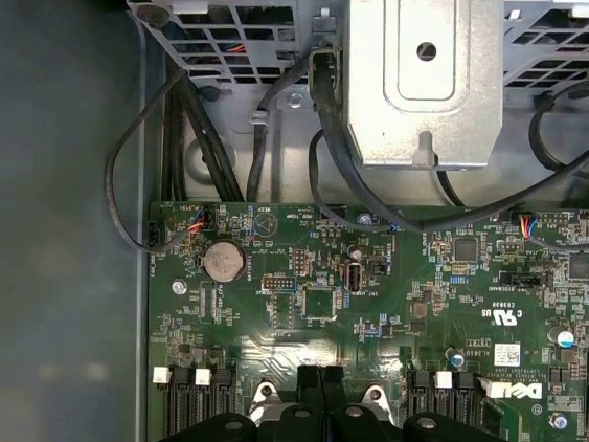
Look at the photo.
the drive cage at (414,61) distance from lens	12.9 cm.
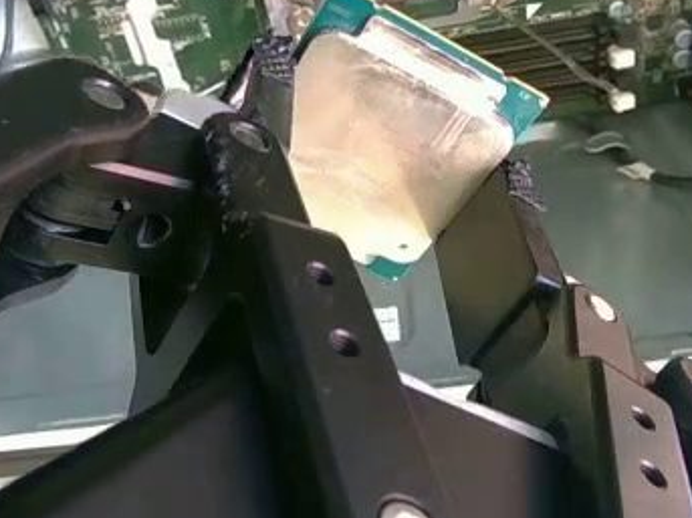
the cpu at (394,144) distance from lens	14.5 cm.
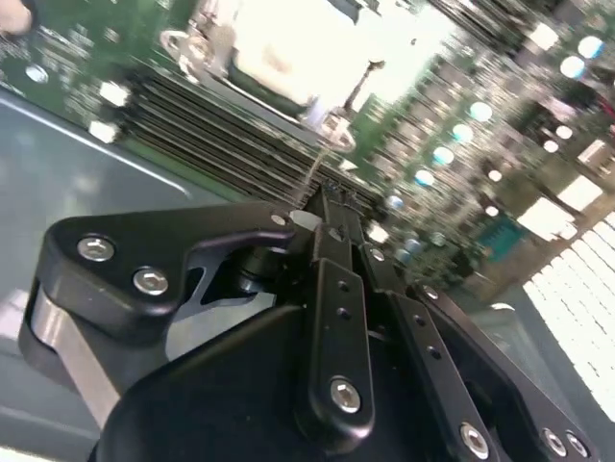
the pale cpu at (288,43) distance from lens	16.5 cm.
